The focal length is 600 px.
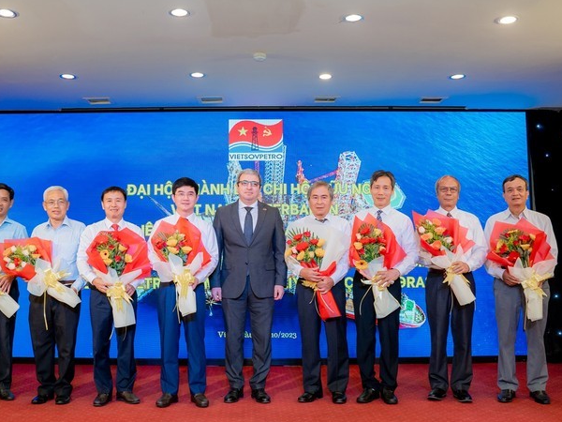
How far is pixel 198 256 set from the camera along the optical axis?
439 cm

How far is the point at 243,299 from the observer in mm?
4588

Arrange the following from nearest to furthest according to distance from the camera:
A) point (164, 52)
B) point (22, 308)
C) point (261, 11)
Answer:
point (261, 11) → point (164, 52) → point (22, 308)

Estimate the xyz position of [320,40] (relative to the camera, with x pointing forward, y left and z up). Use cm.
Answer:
(453, -30, 129)

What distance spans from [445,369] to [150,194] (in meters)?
3.53

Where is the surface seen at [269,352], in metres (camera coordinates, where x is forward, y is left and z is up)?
(4.57, 0.09, -1.07)

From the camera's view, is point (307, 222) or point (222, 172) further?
point (222, 172)

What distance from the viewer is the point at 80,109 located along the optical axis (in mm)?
6535

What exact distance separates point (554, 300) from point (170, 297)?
14.3 feet

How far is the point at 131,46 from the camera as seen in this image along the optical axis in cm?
456

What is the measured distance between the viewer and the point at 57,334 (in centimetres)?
451

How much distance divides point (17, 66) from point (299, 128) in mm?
2957

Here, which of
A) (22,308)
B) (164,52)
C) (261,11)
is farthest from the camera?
(22,308)

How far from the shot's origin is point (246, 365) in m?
6.27

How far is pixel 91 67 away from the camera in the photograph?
200 inches

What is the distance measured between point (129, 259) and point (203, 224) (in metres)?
0.62

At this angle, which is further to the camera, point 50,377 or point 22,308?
point 22,308

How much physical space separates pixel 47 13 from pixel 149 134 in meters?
2.68

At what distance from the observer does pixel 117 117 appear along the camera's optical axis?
6.57 meters

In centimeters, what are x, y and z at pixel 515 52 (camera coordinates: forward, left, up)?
(486, -187, 127)

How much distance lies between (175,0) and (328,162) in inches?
125

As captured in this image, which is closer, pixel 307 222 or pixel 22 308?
pixel 307 222

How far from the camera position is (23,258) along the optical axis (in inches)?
170
